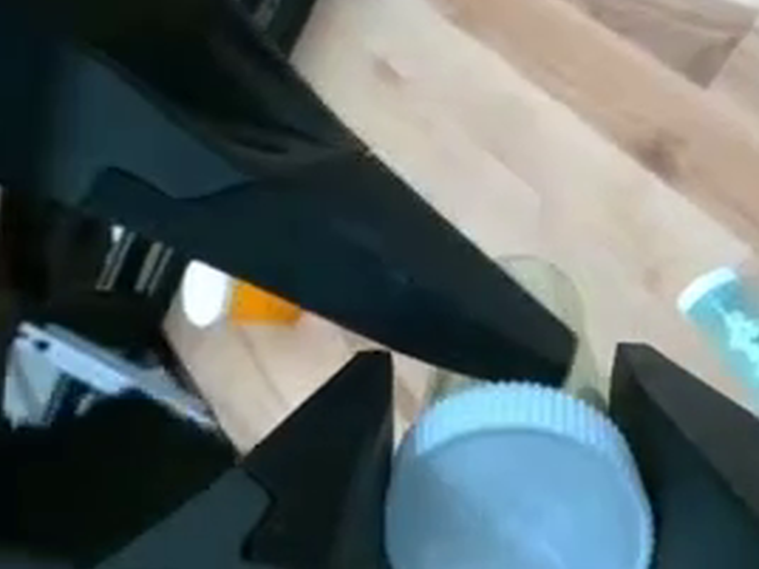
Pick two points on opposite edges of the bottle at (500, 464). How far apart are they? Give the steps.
Real span ≈ 2.2 cm
Edges: (386, 504), (614, 426)
Apparent span = √((614 − 386)² + (504 − 426)²) = 241 px
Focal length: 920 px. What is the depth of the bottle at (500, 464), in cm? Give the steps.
Depth = focal length × real span / apparent span = 920 × 2.2 / 241 = 8.4 cm
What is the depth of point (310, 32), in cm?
63.0
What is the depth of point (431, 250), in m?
0.102
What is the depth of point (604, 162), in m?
0.446
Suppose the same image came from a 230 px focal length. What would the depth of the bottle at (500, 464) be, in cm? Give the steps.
Depth = focal length × real span / apparent span = 230 × 2.2 / 241 = 2.1 cm
